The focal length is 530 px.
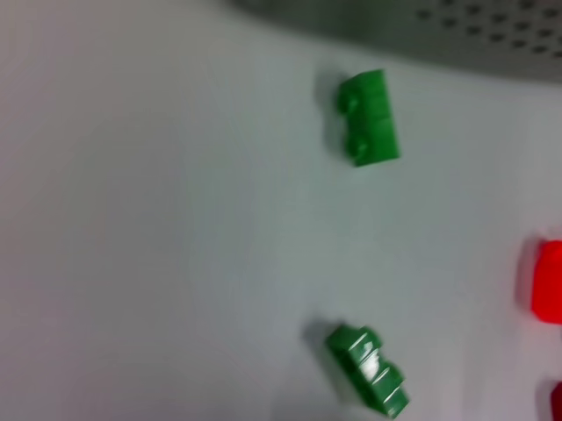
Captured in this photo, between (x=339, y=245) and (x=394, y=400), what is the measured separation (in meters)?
0.056

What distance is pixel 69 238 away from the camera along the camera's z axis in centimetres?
15.7

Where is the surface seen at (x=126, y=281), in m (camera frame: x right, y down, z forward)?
(-0.045, 0.020, 0.163)

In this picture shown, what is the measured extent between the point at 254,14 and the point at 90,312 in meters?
0.108

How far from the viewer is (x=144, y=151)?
16.7 cm

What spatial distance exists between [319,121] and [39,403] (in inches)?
4.99

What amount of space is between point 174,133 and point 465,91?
0.127 meters

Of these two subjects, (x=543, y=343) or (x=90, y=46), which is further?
(x=543, y=343)

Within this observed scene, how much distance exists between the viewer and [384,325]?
0.661 feet

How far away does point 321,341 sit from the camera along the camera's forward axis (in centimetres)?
19.0

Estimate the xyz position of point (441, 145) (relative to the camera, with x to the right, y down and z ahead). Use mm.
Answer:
(67, -28, 218)

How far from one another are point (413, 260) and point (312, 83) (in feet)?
0.257

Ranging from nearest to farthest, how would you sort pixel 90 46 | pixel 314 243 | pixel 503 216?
1. pixel 90 46
2. pixel 314 243
3. pixel 503 216

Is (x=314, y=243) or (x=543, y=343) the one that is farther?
(x=543, y=343)

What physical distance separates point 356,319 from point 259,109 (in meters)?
0.084

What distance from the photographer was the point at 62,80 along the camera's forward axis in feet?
0.518

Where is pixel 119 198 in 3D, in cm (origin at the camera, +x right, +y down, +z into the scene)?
(-4.7, -0.5, 16.3)

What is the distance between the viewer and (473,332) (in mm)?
220

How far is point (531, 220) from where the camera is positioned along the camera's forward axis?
237mm

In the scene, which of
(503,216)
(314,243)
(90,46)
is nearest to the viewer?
(90,46)

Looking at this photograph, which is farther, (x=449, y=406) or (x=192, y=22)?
(x=449, y=406)

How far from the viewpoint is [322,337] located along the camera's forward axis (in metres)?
0.190

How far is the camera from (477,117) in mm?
227
